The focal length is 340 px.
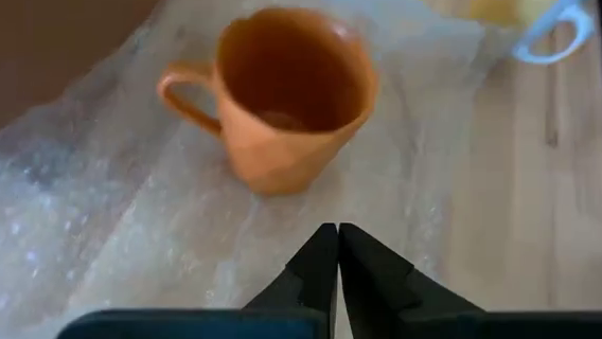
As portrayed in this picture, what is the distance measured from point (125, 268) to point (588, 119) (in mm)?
474

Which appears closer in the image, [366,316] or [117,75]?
[366,316]

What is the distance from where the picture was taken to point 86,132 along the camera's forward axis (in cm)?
25.0

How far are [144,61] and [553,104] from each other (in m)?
0.42

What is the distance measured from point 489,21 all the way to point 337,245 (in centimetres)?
33.8

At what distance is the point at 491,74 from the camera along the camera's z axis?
37.1 cm

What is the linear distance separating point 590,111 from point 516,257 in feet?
0.74

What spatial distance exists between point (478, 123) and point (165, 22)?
30.8cm

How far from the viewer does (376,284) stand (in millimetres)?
67

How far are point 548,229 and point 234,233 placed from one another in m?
0.27

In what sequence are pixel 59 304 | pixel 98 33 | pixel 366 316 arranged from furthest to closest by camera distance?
1. pixel 98 33
2. pixel 59 304
3. pixel 366 316

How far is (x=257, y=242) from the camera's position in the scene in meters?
0.24

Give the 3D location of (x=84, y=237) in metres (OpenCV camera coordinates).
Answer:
(-0.139, 0.044, 0.220)

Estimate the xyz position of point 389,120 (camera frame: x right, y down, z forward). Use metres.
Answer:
(0.081, -0.045, 0.314)

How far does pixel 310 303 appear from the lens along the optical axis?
58mm

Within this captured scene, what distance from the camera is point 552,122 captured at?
0.36 metres

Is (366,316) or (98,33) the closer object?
(366,316)

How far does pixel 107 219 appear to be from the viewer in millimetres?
228

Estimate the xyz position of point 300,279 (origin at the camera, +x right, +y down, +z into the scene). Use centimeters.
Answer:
(0.0, 2.2, 6.8)

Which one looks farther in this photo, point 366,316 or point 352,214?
point 352,214

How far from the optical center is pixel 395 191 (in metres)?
0.28

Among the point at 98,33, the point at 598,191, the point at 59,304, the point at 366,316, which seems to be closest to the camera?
the point at 366,316

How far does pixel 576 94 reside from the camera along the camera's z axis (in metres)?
0.39
